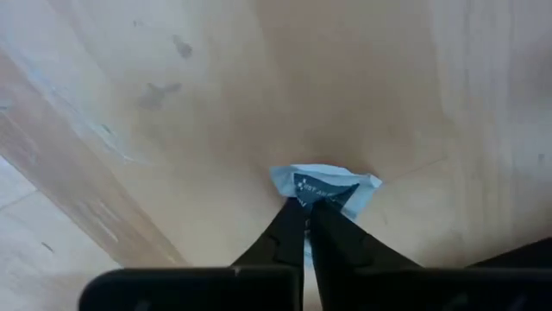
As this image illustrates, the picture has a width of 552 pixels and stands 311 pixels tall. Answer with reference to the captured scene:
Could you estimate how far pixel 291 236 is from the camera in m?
0.07

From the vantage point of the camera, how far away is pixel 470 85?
0.290ft

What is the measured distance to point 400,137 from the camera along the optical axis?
0.309 ft

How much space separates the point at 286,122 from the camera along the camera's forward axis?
0.288 ft

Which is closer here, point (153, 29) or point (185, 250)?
point (153, 29)

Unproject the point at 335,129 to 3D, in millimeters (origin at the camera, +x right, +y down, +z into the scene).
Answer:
(18, -9, 90)

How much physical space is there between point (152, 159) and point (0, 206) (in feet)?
0.18

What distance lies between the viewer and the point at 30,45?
0.07m

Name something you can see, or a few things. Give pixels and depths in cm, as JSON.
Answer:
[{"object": "white sachet", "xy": [332, 180], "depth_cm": 9.8}]

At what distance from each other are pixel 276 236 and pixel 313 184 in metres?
0.03

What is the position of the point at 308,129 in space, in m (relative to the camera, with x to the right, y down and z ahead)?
(0.010, -0.009, 0.090)

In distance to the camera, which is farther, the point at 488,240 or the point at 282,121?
the point at 488,240

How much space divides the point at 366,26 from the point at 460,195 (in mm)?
76

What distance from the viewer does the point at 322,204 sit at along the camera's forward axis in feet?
0.32

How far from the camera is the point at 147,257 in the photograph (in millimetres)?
106

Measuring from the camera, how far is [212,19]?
73mm

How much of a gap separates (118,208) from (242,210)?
0.04m

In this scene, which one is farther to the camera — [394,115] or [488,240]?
[488,240]
